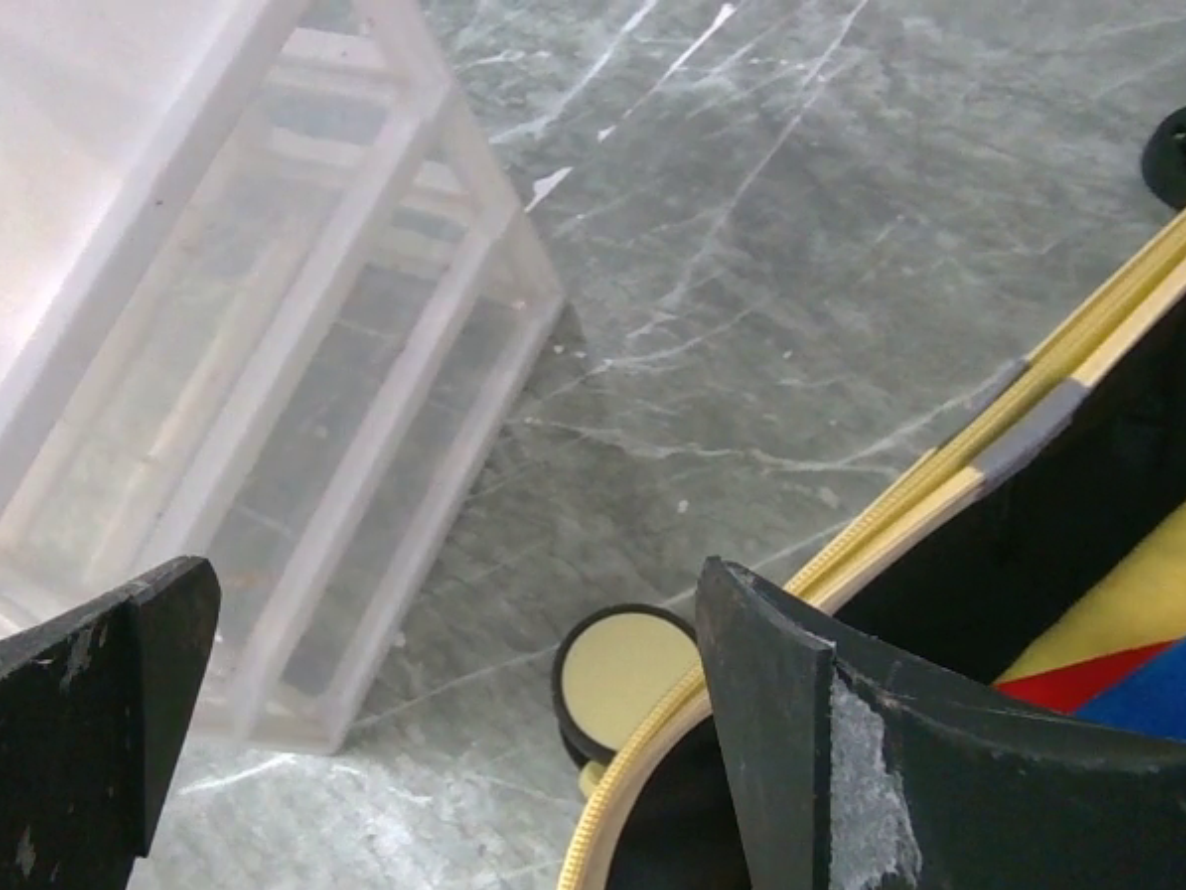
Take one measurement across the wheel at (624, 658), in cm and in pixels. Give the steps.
True size: about 5.2 cm
Edge pixels: (561, 728), (670, 610)
Size in the image = sqrt((670 - 561)^2 + (728 - 610)^2) = 161 px
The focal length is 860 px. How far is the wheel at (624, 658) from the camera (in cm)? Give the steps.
Depth = focal length * true size / size in the image = 860 * 5.2 / 161 = 27.8 cm
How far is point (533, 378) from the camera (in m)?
0.388
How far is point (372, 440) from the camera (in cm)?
31.4
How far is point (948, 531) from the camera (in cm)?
22.0
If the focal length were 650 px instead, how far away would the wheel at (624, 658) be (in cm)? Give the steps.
Depth = focal length * true size / size in the image = 650 * 5.2 / 161 = 21.0 cm
